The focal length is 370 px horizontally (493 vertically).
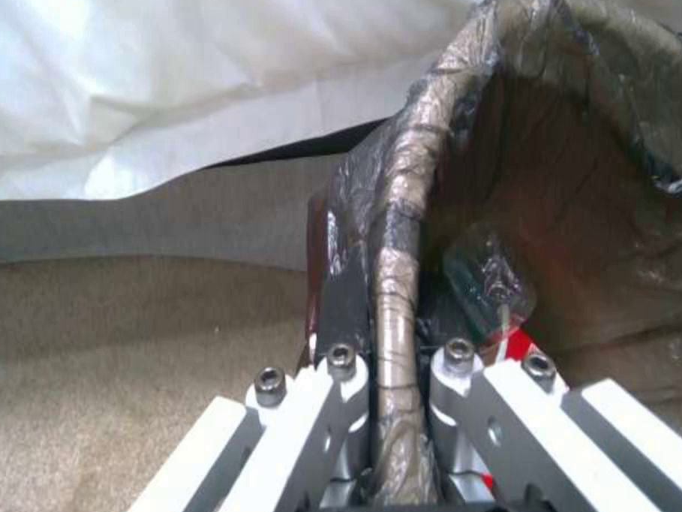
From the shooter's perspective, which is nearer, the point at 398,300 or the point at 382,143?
the point at 398,300

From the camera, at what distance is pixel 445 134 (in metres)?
0.130

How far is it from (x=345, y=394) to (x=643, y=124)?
17.2 centimetres

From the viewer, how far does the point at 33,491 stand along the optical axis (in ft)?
1.382

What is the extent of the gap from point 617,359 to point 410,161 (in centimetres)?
18.5

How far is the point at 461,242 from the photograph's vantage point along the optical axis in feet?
0.625

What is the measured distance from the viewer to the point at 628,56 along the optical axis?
15.0cm

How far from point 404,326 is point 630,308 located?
0.180 metres

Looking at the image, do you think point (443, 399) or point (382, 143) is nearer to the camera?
point (443, 399)

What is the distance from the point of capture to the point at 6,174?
325 millimetres

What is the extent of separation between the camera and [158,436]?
1.493 feet

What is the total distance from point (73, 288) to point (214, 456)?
61.5 centimetres

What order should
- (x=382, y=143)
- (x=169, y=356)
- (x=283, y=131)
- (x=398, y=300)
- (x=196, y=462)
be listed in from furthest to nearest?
1. (x=169, y=356)
2. (x=283, y=131)
3. (x=382, y=143)
4. (x=398, y=300)
5. (x=196, y=462)

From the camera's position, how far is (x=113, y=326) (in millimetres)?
528

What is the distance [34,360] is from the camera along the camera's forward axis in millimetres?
499

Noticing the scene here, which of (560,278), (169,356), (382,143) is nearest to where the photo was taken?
(382,143)

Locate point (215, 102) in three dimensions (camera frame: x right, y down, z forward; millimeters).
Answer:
(-104, -95, 301)

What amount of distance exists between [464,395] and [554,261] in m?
0.152

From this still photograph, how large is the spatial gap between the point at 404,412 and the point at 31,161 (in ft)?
1.211

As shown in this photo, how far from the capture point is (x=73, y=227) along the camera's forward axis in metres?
0.540

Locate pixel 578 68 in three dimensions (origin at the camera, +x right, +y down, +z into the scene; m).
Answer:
(0.102, -0.060, 0.152)

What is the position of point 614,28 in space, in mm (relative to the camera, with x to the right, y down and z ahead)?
(112, -70, 145)

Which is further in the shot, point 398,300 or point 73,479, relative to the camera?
point 73,479
